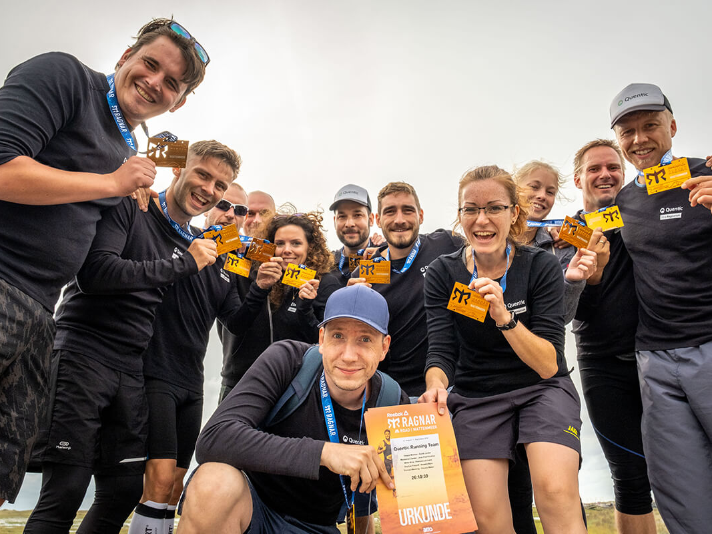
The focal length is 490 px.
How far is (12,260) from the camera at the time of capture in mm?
2315

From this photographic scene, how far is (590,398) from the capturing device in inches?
144

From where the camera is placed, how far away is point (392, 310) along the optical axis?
4.14 m

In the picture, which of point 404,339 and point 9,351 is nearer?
point 9,351

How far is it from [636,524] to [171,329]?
12.2ft

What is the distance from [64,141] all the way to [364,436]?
2.25 meters

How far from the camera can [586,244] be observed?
3293 millimetres

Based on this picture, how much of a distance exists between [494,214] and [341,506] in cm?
201

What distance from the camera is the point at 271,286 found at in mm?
4264

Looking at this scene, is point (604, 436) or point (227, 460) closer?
point (227, 460)

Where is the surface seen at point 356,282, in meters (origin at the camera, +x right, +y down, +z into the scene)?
(0.00, 0.13, 3.97)

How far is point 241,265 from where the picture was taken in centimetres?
413

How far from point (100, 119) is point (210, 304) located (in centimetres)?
179

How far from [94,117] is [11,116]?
1.62 feet

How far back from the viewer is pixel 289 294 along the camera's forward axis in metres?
4.61

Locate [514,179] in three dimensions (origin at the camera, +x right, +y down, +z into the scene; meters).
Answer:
(1.12, -0.62, 3.39)

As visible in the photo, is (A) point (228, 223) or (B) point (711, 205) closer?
(B) point (711, 205)

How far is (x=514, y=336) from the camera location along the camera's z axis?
8.74 feet

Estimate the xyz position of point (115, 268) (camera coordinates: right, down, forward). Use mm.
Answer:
(-1515, 7, 3116)

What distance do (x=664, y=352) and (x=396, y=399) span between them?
1.79 metres

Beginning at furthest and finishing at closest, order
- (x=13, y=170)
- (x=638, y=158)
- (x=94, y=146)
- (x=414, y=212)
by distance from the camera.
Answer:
(x=414, y=212)
(x=638, y=158)
(x=94, y=146)
(x=13, y=170)

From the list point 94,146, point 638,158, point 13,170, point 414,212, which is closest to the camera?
point 13,170

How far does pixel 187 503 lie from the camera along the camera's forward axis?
7.76 feet
